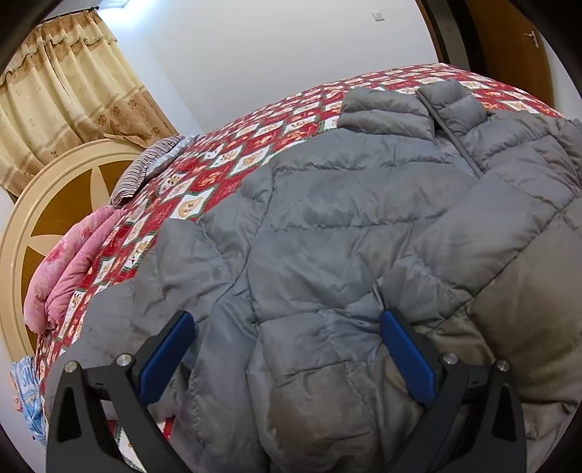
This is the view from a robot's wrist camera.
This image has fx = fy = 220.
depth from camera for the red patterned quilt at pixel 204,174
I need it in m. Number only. 0.454
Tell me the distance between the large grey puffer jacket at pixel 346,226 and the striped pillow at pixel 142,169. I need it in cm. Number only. 122.8
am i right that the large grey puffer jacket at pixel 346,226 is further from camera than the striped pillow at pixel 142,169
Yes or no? no
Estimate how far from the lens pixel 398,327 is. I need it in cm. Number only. 7.5
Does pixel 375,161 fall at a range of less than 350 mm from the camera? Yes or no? yes
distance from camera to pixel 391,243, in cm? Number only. 10.2
